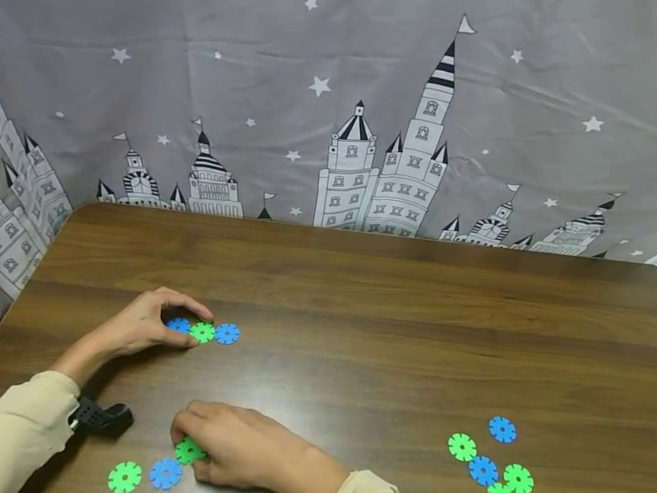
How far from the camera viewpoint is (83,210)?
662 mm

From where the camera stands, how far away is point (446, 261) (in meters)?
0.706

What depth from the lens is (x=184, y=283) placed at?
23.53 inches

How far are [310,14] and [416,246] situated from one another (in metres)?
0.414

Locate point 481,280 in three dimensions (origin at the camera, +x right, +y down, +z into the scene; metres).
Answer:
(0.241, 0.060, 0.685)

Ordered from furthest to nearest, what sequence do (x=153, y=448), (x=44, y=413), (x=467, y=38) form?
1. (x=467, y=38)
2. (x=153, y=448)
3. (x=44, y=413)

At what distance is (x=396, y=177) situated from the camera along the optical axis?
0.668 m

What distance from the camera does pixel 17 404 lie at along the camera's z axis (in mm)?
362

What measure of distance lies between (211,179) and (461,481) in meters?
0.543

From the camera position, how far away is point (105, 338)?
442 millimetres

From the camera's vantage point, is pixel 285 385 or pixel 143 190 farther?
pixel 143 190

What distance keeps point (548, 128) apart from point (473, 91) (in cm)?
10.4

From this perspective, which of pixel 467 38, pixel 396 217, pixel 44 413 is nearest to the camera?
pixel 44 413

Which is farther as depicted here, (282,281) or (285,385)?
(282,281)

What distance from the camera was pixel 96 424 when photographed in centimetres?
41.8

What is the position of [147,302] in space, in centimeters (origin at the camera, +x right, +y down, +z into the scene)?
(-21.3, 7.3, 49.0)

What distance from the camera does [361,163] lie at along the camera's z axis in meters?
0.626

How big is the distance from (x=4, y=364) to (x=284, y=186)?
1.436 ft

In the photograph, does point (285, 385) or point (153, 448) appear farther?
point (285, 385)

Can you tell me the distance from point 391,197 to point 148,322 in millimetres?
422

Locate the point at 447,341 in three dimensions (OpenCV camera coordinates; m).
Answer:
(0.163, 0.146, 0.594)

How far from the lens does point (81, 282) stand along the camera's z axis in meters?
0.569

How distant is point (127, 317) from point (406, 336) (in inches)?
14.11
